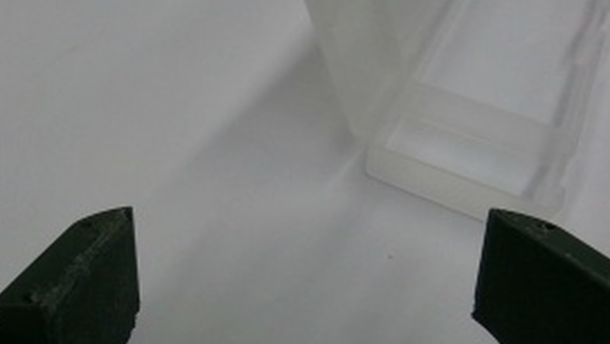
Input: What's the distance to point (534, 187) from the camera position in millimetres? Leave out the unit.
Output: 209
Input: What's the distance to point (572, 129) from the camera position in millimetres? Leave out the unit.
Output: 231
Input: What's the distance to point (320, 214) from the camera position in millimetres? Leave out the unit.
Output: 198
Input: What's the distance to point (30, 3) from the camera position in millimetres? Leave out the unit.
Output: 287
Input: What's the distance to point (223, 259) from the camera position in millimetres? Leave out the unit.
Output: 183
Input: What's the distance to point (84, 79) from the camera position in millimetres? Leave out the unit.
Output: 245
